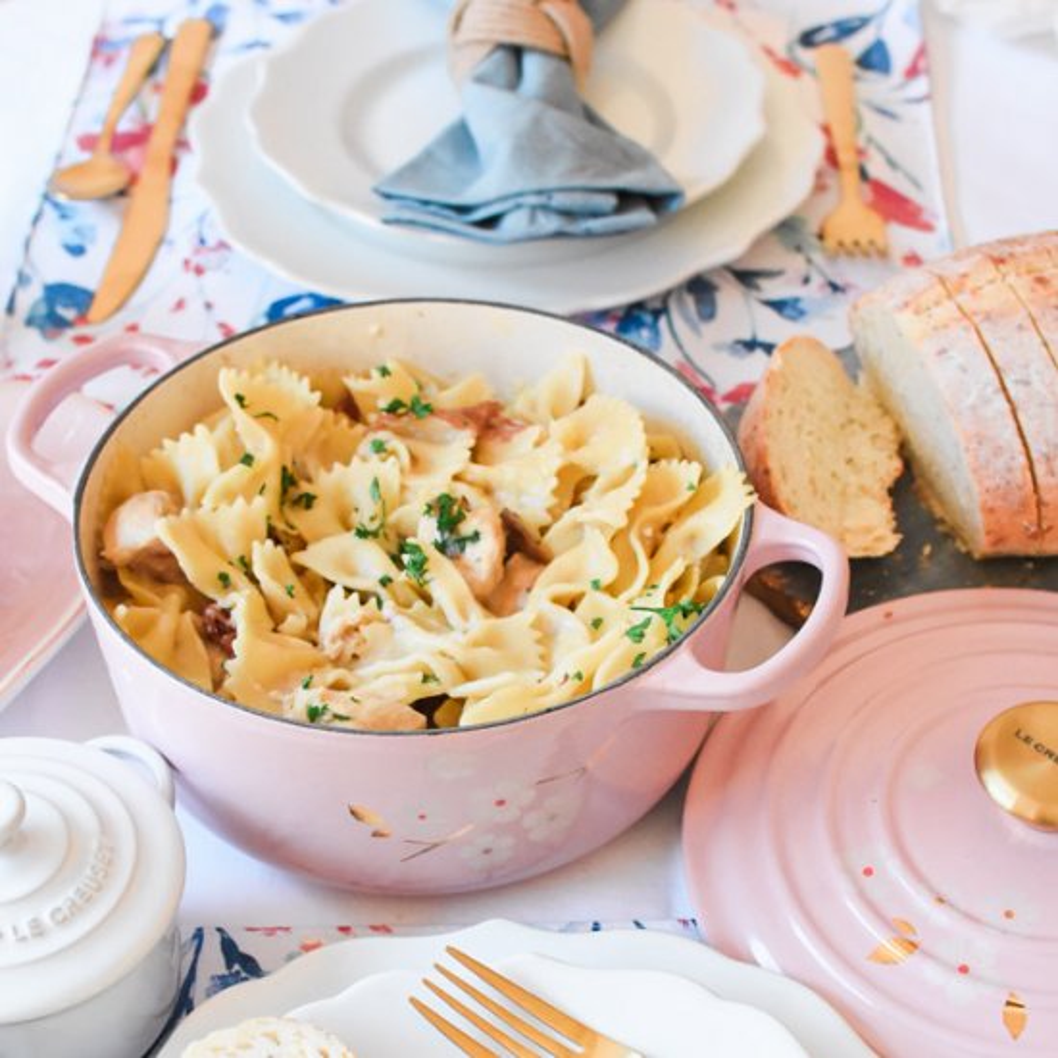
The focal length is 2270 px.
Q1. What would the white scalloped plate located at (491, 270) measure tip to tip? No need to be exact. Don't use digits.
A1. Twenty-five centimetres.

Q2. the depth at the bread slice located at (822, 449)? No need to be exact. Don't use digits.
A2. Eighty-eight centimetres.

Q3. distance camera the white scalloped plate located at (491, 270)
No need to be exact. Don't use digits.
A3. Ninety-seven centimetres.

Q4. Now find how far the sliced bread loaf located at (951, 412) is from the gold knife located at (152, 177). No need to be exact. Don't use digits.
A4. Forty centimetres.

